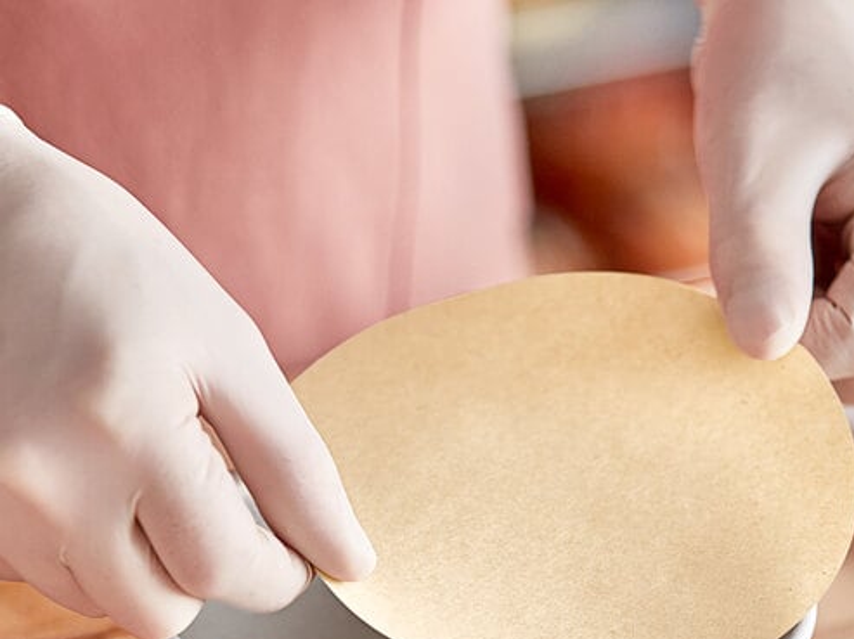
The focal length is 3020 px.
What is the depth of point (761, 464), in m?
0.79
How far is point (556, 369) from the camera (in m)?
0.81
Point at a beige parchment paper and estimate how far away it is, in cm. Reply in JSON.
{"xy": [586, 480], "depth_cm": 78.2}
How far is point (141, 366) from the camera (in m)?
0.72
